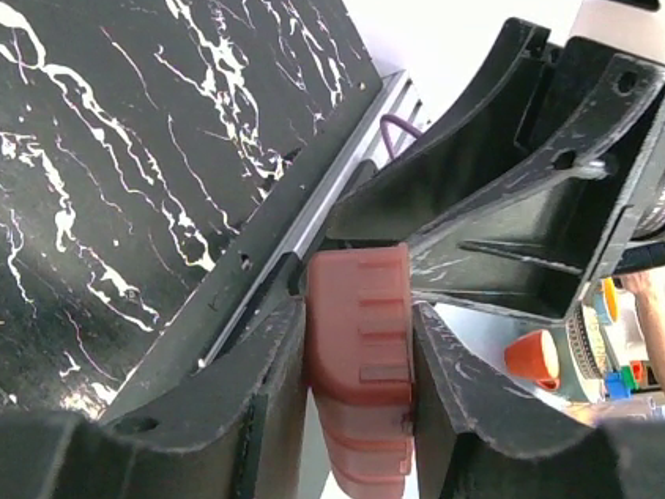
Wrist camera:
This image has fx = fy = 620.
Prompt: For this image, determine the depth of the surface at <205, 410>. No need to be exact. Tell me briefly.
Response: Somewhere near 82 millimeters.

Prompt: Can you tell if the surface at <369, 266> is closer to the camera than the surface at <226, 255>? Reply YES or NO.
Response: YES.

Prompt: I need to know which is nearer the camera, the surface at <96, 257> or the surface at <479, 79>. Tell me briefly.
Response: Going with the surface at <479, 79>.

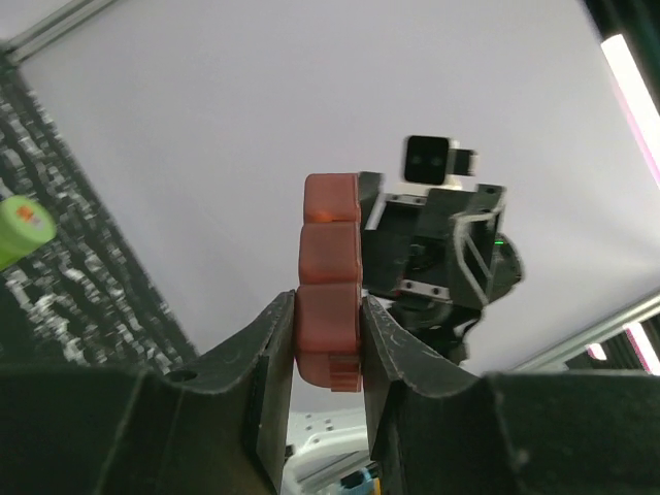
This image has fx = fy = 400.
Prompt: For this image, determine the depth of the surface at <357, 307>. No need to be exact. Tell me briefly.
Response: Somewhere near 135 millimeters.

Prompt: Can you tell if the surface at <310, 224> is closer to the camera than the surface at <261, 87>? Reply YES or NO.
Response: YES.

Prompt: I need to know which is nearer the camera, the surface at <380, 221> or the surface at <609, 132>. Tell me briefly.
Response: Going with the surface at <380, 221>.

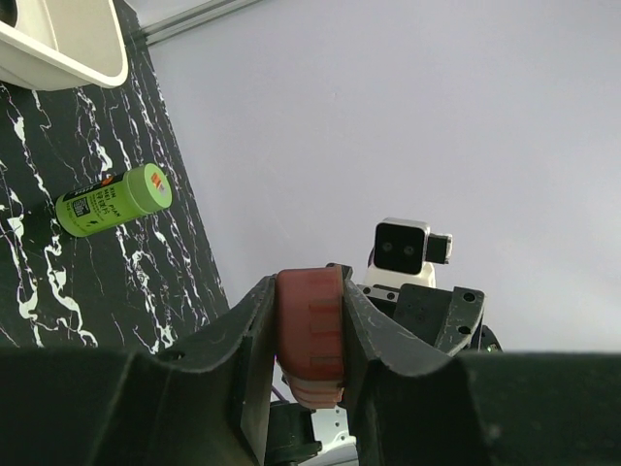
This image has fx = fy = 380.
Prompt: For this image, determine the depth of the surface at <348, 36>. No need to be exact. Tell me briefly.
Response: Somewhere near 784 millimeters.

Prompt: Can you tell if the surface at <419, 323> is closer to the camera than the surface at <541, 30>? Reply YES or NO.
Response: YES.

